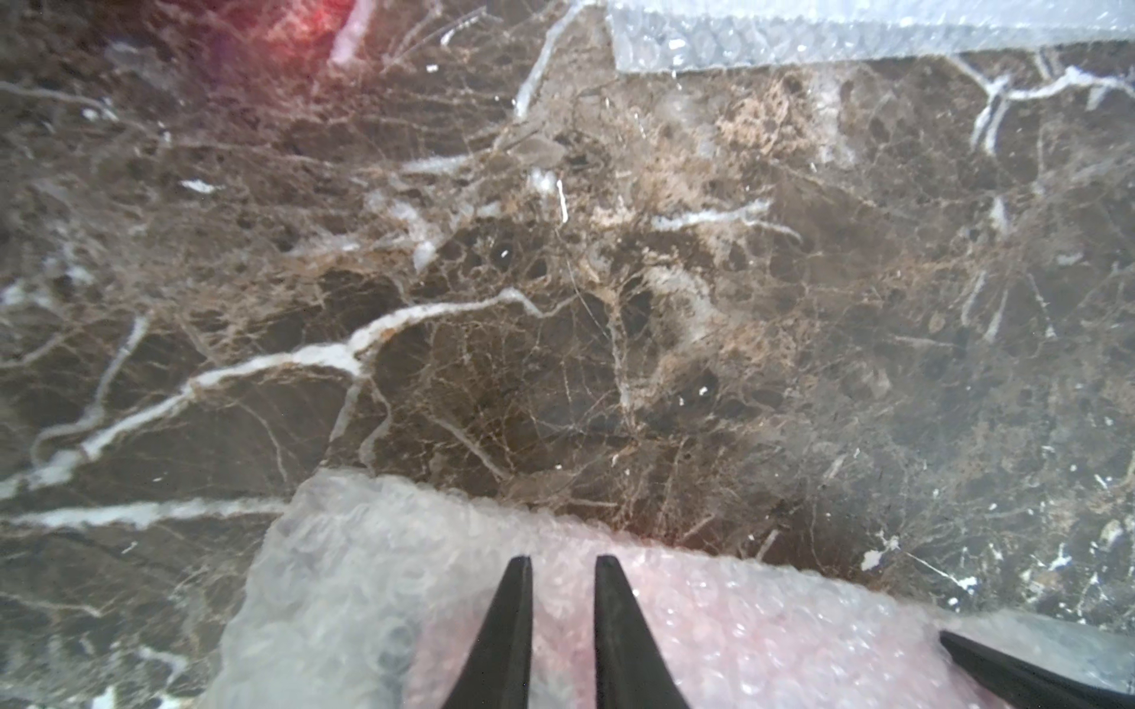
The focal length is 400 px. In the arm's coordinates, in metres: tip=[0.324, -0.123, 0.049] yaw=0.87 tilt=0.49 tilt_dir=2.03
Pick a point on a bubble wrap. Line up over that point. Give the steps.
Bubble wrap: at (668, 35)
Going straight down, the gripper lands at: (537, 510)
Error right in the picture ~ 0.044 m
Error up in the picture ~ 0.150 m
Picture right, in the arm's axes = (cos(yaw), sin(yaw)) = (cos(0.87), sin(0.87)) = (0.645, 0.764)
Picture up, in the arm's axes = (-sin(yaw), cos(yaw)) = (-0.764, 0.645)
Move = error right * picture right + error up * picture up = 0.044 * (0.645, 0.764) + 0.150 * (-0.764, 0.645) = (-0.086, 0.130) m
Goal = tip + move = (0.324, -0.123) + (-0.086, 0.130) = (0.238, 0.007) m
Distance to move = sqrt((-0.086)**2 + 0.130**2) = 0.156 m
Already lined up (within 0.02 m)? 0.156 >= 0.02, so no
